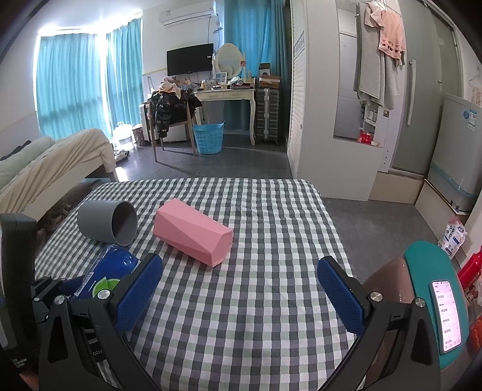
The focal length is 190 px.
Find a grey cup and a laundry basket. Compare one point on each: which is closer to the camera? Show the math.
Grey cup: at (109, 222), depth: about 21.3 cm
Laundry basket: at (208, 136), depth: about 186.4 cm
Compare the depths: 21.3 < 186.4
Closer to the camera: grey cup
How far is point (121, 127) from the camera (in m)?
2.188
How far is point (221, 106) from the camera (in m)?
2.344
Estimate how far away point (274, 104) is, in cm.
191.3
